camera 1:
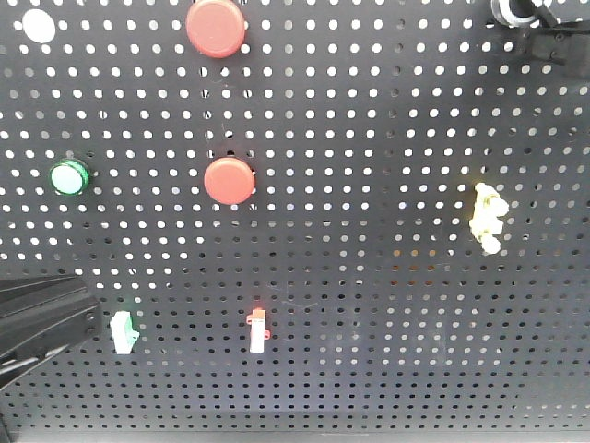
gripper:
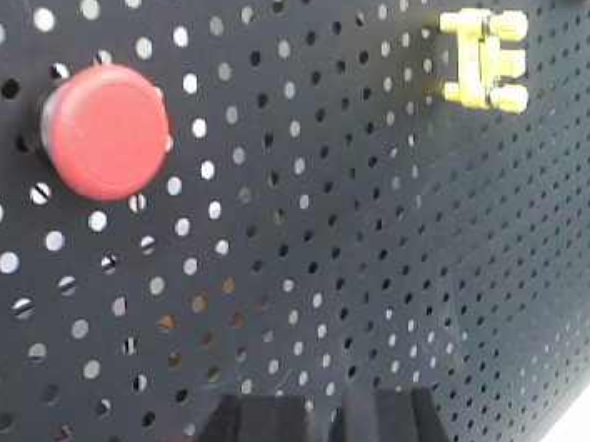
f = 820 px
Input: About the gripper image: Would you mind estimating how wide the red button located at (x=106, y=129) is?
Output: 0.039 meters
